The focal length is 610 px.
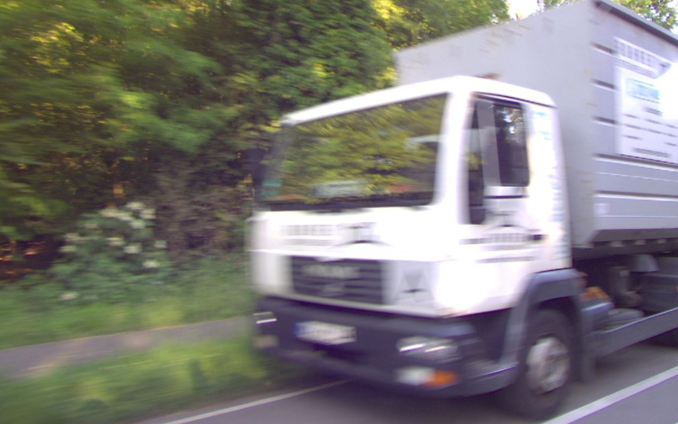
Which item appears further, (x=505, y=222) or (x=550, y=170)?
(x=550, y=170)

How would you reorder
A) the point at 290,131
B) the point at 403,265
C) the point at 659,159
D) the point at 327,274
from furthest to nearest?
1. the point at 659,159
2. the point at 290,131
3. the point at 327,274
4. the point at 403,265

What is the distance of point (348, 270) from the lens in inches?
174

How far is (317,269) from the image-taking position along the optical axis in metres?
4.68

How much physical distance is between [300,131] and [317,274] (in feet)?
4.30

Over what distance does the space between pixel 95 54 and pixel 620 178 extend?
28.3ft

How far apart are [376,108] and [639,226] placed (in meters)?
2.79

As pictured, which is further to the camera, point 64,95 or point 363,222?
point 64,95

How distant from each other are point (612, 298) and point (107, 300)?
699 centimetres

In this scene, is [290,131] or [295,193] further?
[290,131]

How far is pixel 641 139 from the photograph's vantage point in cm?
564

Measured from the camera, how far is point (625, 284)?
243 inches

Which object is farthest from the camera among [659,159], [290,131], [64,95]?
[64,95]

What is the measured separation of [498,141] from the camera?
4.93 metres

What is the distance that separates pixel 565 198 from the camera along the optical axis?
4.72m

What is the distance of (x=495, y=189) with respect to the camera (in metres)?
4.20

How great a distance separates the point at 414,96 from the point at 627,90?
2379 millimetres

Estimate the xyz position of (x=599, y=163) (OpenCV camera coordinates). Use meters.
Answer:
(2.17, -0.38, 5.13)

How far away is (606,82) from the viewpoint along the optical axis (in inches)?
205

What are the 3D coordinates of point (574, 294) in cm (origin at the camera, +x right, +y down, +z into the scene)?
(231, 78, 608)

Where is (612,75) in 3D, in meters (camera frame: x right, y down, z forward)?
(2.36, -1.14, 5.31)

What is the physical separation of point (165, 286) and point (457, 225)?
23.0 ft

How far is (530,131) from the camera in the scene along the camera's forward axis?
4554mm
